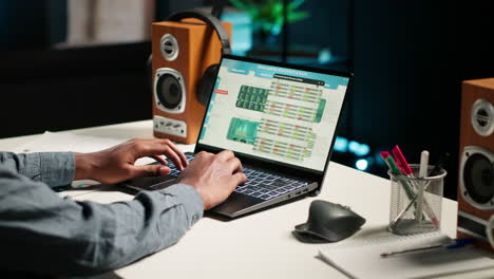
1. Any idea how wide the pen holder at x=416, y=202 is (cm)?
7.5
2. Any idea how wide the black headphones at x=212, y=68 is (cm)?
15.8
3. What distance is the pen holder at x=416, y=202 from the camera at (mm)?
1557
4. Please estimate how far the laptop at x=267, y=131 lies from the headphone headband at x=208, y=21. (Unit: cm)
35.2
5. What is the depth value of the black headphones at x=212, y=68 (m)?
2.093
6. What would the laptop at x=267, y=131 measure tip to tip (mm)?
414
